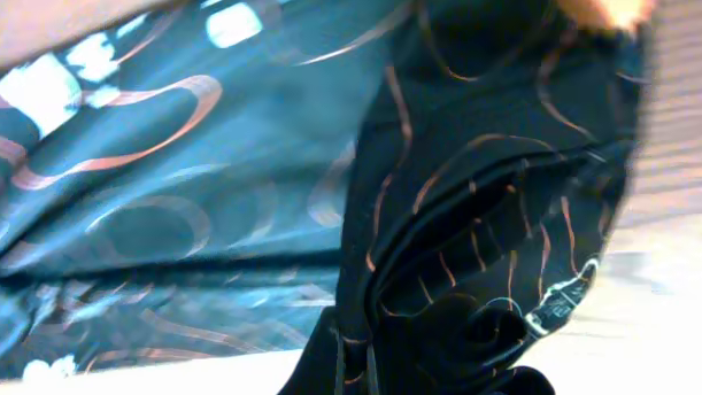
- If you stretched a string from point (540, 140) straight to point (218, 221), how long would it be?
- 6 in
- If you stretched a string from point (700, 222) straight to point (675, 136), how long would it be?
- 2 in
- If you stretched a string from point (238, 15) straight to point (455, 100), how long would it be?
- 3 in
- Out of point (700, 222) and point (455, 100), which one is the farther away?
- point (700, 222)
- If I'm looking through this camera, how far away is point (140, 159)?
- 6 in
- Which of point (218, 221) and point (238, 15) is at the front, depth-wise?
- point (238, 15)
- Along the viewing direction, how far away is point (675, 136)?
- 6 in
